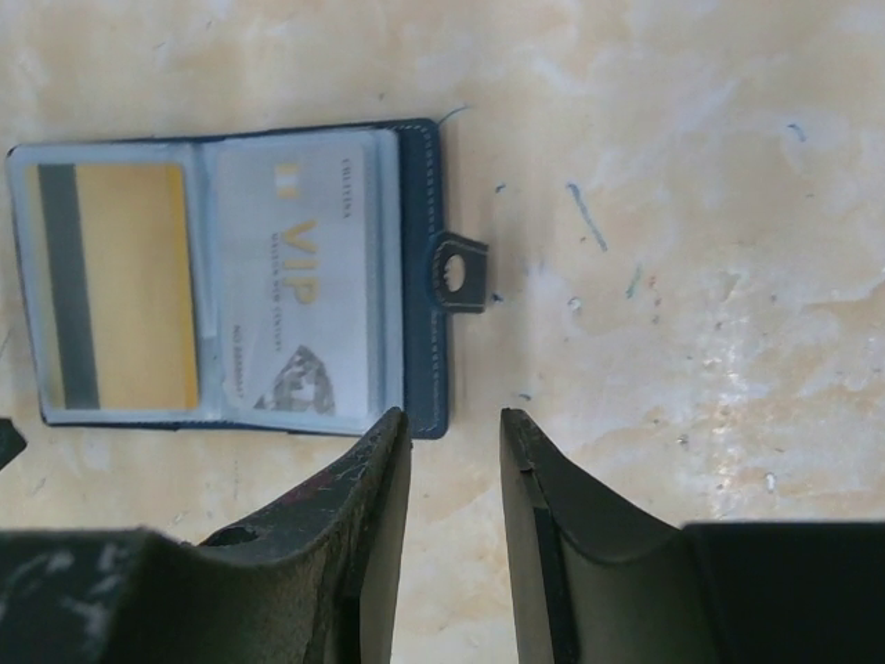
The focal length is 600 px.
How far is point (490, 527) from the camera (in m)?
0.209
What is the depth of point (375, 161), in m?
0.184
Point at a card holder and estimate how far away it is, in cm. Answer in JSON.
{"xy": [242, 298], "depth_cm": 19.9}
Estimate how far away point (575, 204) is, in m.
0.191
